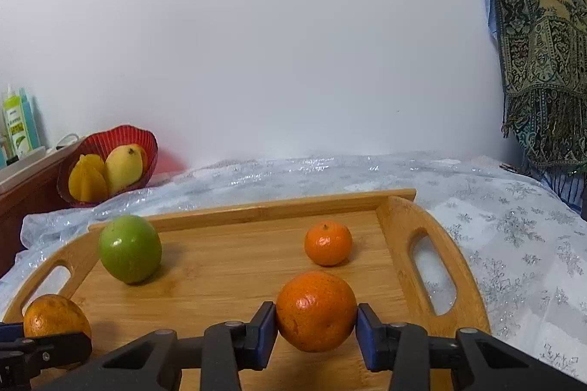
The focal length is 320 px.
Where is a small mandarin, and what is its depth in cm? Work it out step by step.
Pixel: (328, 243)
Edges: (304, 244), (352, 244)
Apparent span = 352 − 304 = 48 px
Actual span ≈ 3.7 cm
Depth = focal length × actual span / apparent span = 320 × 3.7 / 48 = 24.7 cm
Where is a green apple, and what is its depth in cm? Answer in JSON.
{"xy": [129, 249], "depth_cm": 22.9}
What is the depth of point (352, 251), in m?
0.26
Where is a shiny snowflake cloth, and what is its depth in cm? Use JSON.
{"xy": [535, 258], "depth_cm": 24.2}
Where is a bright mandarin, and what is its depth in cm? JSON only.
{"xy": [315, 309], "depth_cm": 12.5}
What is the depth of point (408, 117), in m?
0.60
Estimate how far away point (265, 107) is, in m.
0.60
